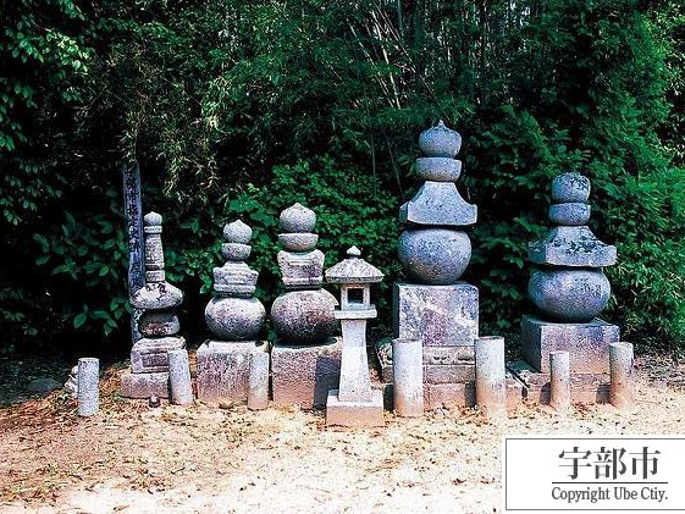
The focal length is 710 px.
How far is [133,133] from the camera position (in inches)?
240

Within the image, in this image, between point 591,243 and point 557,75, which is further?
point 557,75

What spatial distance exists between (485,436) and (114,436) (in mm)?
2323

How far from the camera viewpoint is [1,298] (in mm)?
6379

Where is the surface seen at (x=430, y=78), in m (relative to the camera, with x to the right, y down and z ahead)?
(0.87, -1.75, 6.94)

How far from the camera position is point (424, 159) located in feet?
17.4

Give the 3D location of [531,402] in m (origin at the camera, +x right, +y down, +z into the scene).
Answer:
(1.34, 1.03, 4.97)

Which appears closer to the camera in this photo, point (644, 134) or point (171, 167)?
point (171, 167)

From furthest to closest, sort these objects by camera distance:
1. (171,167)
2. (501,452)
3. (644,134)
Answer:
(644,134) → (171,167) → (501,452)

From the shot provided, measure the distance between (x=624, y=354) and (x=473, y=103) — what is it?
3.07 m

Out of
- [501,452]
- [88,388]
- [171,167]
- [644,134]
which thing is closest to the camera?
[501,452]

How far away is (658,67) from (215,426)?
5.59 meters

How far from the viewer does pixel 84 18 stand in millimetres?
5856

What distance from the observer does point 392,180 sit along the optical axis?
7.01 meters

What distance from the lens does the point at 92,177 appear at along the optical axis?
6.44 metres

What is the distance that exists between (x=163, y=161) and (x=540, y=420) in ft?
13.0

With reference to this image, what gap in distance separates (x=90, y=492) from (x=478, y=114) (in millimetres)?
4882

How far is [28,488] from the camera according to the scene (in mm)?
3702

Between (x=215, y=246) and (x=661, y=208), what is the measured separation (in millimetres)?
4255

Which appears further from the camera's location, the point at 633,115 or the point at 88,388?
the point at 633,115

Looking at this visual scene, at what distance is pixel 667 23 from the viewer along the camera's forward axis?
8604 millimetres

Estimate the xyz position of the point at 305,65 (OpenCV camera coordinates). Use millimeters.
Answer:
(-343, -1796, 6621)

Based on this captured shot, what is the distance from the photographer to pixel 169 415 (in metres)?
4.81
